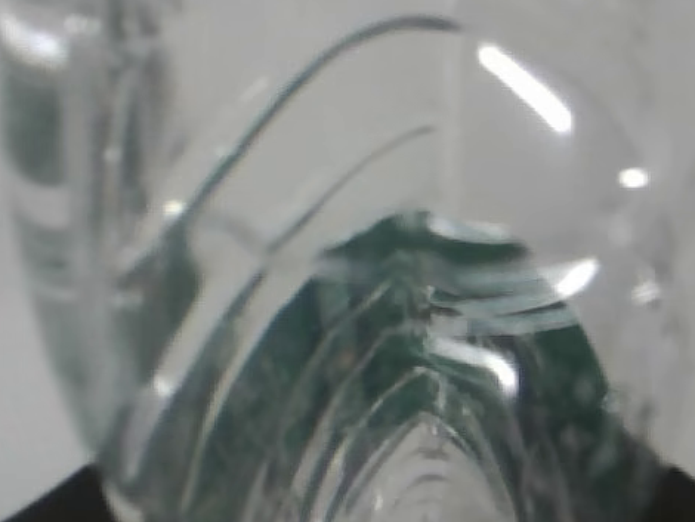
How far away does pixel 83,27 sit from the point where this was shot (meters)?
0.32 m
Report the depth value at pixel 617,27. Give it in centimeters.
33 cm
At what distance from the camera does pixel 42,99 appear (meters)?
0.32 m
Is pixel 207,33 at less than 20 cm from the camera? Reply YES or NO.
NO
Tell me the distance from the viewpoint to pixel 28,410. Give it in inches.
15 in
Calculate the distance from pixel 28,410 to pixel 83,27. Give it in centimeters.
20 cm
